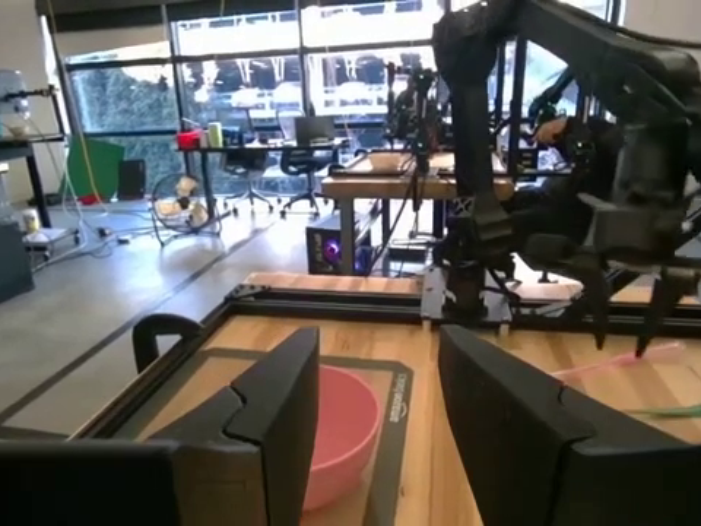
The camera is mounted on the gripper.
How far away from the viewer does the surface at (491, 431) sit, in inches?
Roughly 3.1 in from the viewpoint.
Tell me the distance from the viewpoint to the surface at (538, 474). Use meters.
Somewhere near 0.065 m.
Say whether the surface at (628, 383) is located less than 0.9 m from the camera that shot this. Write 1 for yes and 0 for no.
1
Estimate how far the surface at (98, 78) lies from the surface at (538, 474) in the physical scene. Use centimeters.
Just about 593.0 cm.
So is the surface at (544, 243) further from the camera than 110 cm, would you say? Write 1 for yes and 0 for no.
0
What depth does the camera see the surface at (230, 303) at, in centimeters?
I'd say 78.3 cm.
